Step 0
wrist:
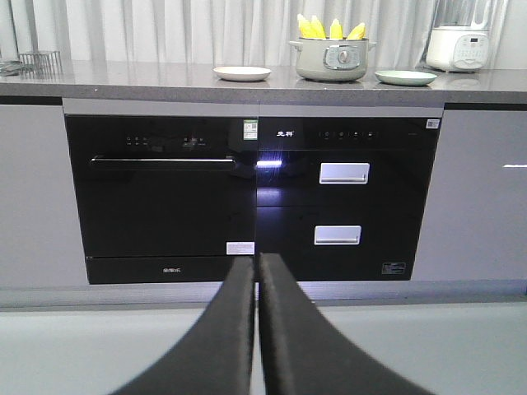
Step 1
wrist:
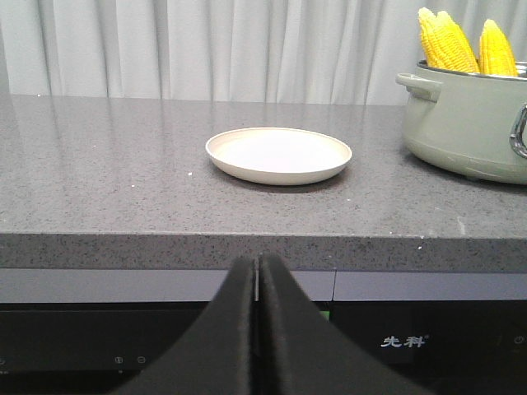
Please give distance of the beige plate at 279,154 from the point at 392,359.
0.30 m
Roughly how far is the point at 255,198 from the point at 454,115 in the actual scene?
0.27 m
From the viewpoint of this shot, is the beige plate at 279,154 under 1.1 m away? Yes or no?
Yes
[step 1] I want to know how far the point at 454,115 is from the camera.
0.51 m
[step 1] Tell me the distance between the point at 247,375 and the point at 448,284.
0.43 m
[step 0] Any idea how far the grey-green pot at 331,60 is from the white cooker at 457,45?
0.67 m
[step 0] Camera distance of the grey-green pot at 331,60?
1.30 m
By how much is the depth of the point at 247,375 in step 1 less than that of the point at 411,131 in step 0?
1.26 m
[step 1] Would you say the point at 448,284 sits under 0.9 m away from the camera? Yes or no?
Yes
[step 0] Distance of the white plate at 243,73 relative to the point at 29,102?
0.64 m
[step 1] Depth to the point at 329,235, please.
0.40 m
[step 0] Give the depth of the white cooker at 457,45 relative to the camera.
1.63 m
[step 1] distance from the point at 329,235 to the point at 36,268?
0.29 m
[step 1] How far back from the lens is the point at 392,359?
0.47 m
